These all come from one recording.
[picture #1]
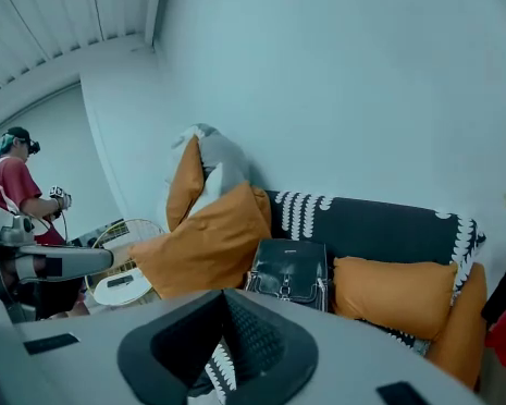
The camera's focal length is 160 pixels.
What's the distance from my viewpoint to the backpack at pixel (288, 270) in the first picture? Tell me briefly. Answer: 0.501 m, roughly.
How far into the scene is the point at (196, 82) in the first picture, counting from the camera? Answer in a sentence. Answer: The camera is 1.114 m from the point at (196, 82) in the first picture.
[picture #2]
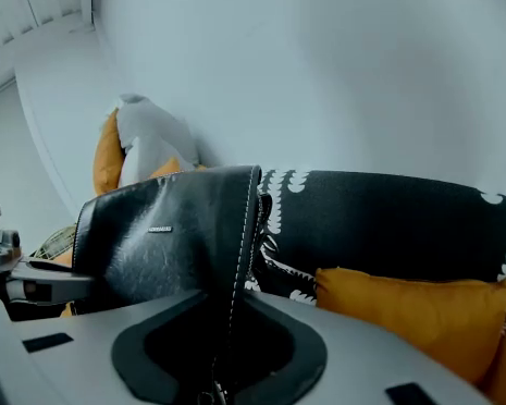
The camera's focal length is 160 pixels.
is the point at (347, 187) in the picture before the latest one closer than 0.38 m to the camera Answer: no
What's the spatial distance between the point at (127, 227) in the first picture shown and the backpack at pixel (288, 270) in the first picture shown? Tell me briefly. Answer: ~1.849 m
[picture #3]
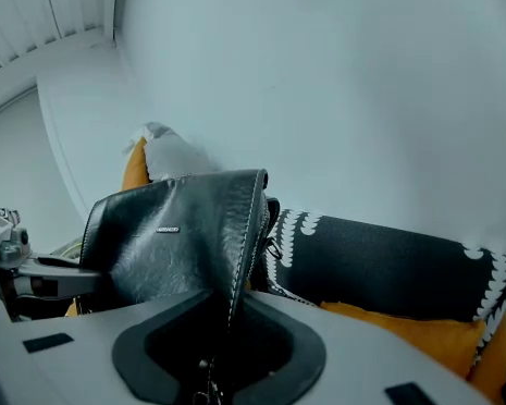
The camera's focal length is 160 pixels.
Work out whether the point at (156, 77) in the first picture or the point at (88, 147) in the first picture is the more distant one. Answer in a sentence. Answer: I'd go with the point at (156, 77) in the first picture.
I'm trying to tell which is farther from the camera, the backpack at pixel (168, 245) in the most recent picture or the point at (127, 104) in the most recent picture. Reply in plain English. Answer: Looks like the point at (127, 104) in the most recent picture.
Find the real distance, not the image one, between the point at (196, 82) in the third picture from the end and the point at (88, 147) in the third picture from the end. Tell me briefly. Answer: 1.523 m
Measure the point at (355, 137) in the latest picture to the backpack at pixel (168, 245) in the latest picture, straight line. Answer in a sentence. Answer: I'd say 0.387 m.
